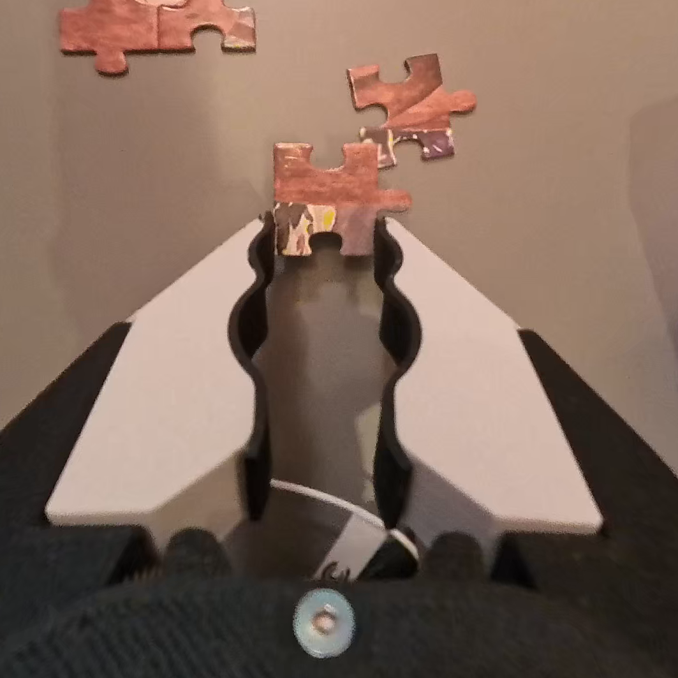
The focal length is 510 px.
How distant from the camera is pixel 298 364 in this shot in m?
0.175

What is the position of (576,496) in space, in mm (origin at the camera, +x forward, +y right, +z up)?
(70, 30, -19)

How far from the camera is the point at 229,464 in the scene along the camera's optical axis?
0.072 metres

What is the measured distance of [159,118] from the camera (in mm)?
159

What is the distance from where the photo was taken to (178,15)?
6.00 inches

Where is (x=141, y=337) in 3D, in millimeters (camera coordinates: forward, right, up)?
(90, -35, 1)

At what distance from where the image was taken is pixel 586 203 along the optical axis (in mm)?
173

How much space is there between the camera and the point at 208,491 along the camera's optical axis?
70mm

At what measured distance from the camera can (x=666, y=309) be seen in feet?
0.592

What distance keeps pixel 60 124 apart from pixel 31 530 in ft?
0.465

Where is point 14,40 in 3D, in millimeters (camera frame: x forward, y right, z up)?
(151, -105, 97)

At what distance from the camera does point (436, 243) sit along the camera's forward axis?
0.172 meters

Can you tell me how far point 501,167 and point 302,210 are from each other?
71mm

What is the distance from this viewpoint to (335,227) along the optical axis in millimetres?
153
